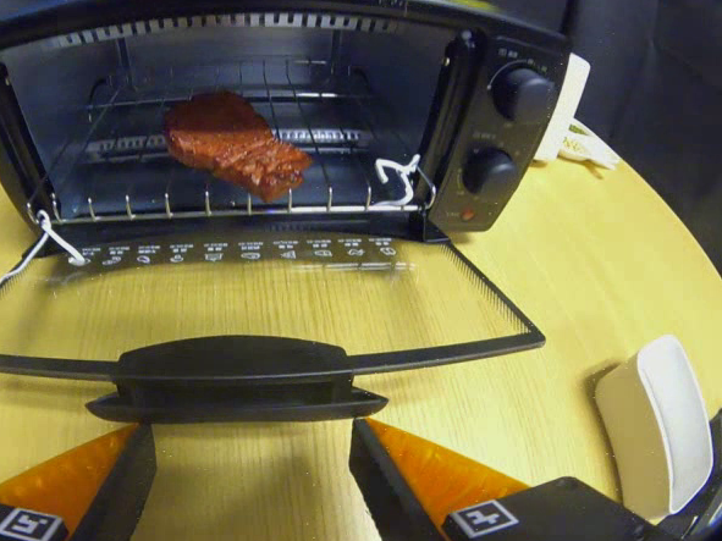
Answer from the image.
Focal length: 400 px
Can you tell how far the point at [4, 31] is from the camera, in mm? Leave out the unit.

92

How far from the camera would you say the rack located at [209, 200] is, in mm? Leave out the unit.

242

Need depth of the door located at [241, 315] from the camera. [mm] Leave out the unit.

225

